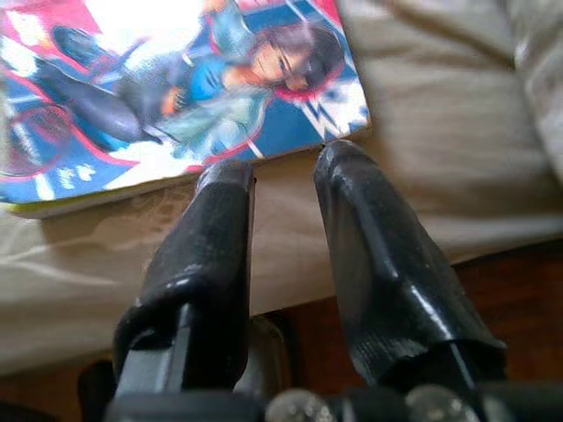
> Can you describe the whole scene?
A bright item with a cartoon-style picture of a dark-haired figure on it lies on a beige, wrinkled surface that looks like a cushion or sofa. Two shiny black gripper fingers point toward its near edge. A reddish-brown floor shows below the beige surface.
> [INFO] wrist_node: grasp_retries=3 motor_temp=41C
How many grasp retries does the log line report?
The log line reports 3 grasp retries.
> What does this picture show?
Two black gripper fingers reach toward a colourful, book-like item lying on a beige surface.
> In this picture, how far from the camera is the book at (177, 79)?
Approx. 206 mm.
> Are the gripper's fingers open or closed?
The gripper's two fingers are open, with a gap between them.
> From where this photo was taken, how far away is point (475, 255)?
Approx. 201 mm.
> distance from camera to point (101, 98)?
Approx. 208 mm.
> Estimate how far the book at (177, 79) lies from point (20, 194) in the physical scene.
Approx. 110 mm.
